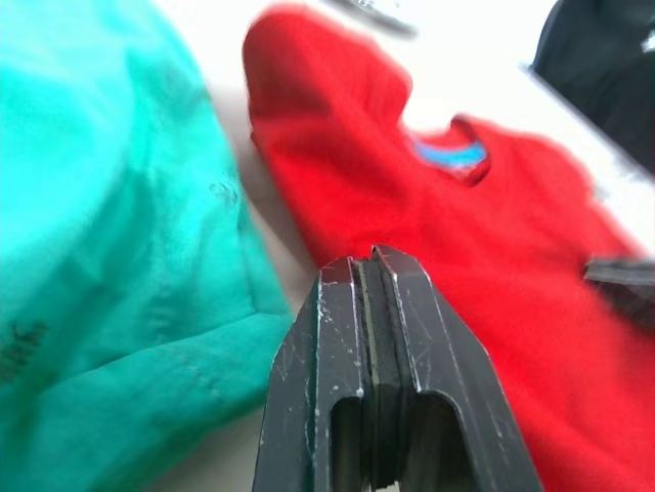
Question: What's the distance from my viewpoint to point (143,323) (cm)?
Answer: 8.6

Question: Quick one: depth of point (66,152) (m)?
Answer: 0.085

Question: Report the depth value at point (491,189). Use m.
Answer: 0.209

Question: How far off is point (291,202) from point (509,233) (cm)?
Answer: 10.8

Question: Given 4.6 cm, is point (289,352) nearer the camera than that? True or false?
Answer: false

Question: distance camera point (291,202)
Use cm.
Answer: 12.9

